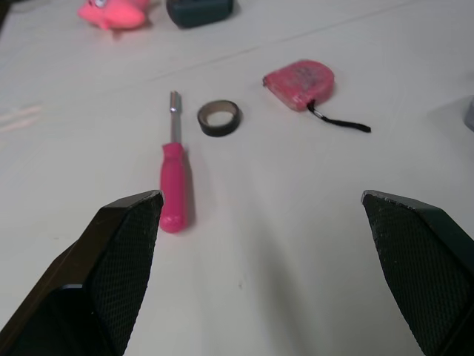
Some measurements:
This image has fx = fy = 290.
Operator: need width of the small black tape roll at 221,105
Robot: Roughly 1.6 inches.
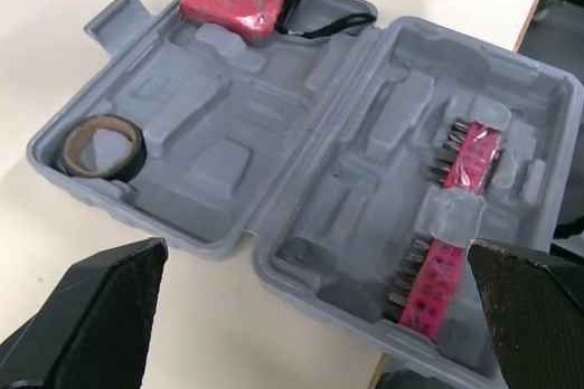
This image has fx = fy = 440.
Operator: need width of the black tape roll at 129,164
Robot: Roughly 1.7 inches.
